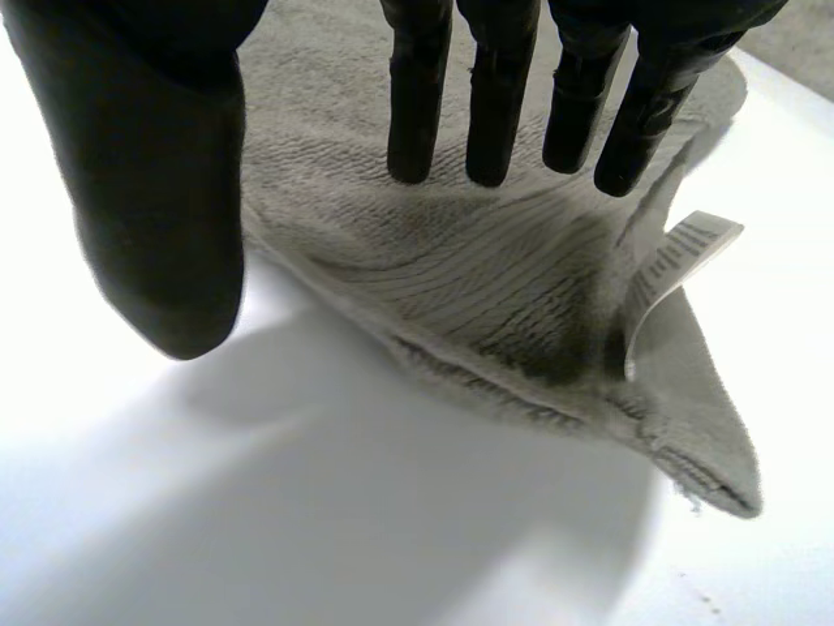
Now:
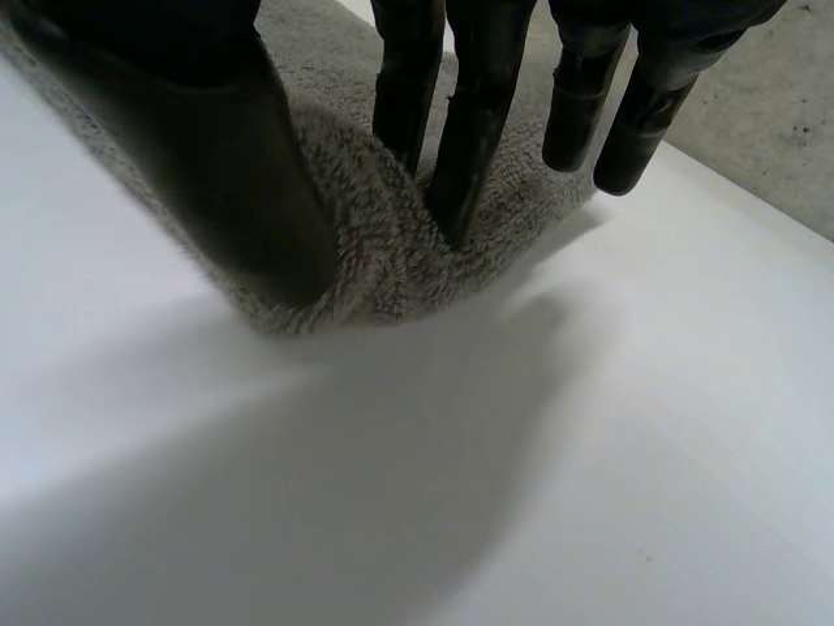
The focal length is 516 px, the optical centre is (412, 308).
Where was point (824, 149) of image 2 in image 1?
out of view
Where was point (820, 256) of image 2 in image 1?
[832, 127]
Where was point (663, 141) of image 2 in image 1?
hidden
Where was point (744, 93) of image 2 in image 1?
out of view
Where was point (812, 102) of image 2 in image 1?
out of view
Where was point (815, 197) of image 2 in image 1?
out of view
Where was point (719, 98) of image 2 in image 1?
out of view
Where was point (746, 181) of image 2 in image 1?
[773, 59]
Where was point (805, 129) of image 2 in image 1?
out of view
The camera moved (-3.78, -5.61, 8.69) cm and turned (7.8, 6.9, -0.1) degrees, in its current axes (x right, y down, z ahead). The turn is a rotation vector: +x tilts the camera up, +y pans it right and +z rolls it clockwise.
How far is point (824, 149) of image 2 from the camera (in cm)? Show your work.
Match in image 1: out of view, so can't triangulate
Depth by eye: about 52.8 cm
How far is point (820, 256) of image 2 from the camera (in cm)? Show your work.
Match in image 1: (832, 127)
Lens distortion: small
Without the rotation = (832, 127) rotated by (-7.8, -6.9, 0.1) degrees = (726, 215)
Shift in x = 726 - 820 = -94 px
Pixels from centre = 726 - 412 = 314 px
Depth = (focal length * move right - pixels from centre * move ahead) / shift = (516 * (-3.78) - 314 * 8.69) / (-94) = (-1950.48 - 2728.66) / (-94) = -4679.14 / (-94) = 49.8 cm
